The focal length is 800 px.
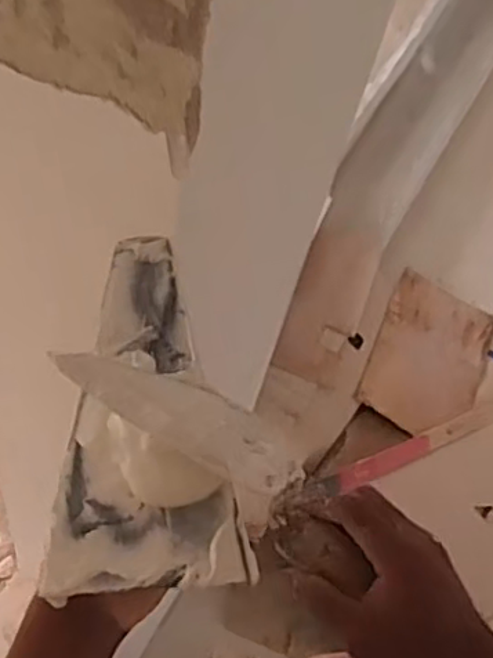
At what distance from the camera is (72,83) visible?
690 mm

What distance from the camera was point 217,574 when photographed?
15.98 inches

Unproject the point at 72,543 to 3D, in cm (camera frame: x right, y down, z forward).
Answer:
(-9.3, 11.6, 41.4)

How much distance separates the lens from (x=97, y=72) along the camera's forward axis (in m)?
0.672

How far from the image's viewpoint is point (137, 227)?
92.6 cm

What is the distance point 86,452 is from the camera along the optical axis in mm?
456

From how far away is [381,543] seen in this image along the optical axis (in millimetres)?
464

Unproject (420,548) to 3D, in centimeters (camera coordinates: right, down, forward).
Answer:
(9.9, 12.8, 46.8)

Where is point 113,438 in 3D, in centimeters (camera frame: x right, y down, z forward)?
(-7.8, 6.5, 45.9)

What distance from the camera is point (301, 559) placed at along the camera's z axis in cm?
47.4

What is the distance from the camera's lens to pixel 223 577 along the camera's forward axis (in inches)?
15.98

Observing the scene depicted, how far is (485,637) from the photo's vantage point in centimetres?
45.6

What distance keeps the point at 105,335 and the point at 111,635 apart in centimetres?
19.7
